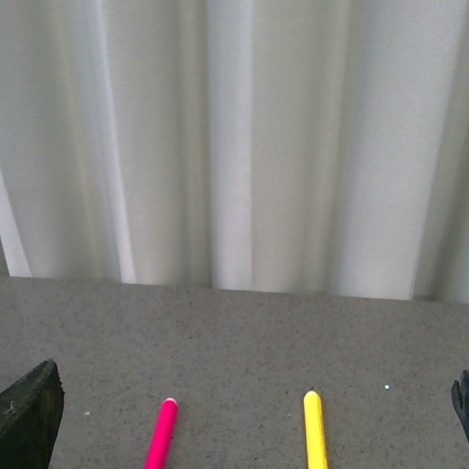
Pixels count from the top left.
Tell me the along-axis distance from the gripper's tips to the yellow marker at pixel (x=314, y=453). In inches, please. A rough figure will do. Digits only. 9
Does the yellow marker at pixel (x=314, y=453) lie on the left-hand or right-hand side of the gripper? right
